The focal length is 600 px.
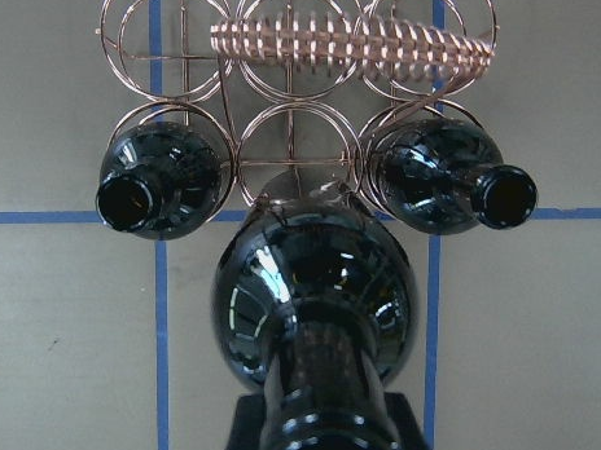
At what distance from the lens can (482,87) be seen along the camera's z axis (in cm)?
51.7

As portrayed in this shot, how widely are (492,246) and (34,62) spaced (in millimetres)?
420

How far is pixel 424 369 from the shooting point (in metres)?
0.54

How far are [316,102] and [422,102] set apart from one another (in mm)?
91

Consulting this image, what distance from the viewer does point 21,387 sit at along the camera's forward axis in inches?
20.53

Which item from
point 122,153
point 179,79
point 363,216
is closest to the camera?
point 363,216

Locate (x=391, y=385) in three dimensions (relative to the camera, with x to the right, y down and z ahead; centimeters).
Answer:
(8.1, 14.3, 54.3)

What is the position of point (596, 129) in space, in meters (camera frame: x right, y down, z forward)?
(0.255, -0.082, 0.529)

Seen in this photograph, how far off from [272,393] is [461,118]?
0.42 m

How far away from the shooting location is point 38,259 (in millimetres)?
509

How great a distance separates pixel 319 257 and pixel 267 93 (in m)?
0.33

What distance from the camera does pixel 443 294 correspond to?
21.12 inches

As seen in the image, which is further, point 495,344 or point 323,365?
point 495,344

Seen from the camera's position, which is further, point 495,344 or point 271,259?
point 495,344

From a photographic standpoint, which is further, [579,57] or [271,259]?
[579,57]

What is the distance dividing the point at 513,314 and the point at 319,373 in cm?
44.6

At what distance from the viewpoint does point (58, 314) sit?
0.52 metres

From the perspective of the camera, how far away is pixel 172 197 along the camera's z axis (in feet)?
0.96

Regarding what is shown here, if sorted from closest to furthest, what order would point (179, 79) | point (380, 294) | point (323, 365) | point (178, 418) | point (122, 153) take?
point (323, 365) → point (380, 294) → point (122, 153) → point (179, 79) → point (178, 418)

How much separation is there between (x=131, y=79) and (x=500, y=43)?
0.31 metres

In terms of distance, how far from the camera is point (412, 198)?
35.7 cm

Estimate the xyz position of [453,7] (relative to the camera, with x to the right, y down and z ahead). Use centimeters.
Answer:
(12.7, -18.1, 50.2)

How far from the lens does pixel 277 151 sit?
0.51 meters
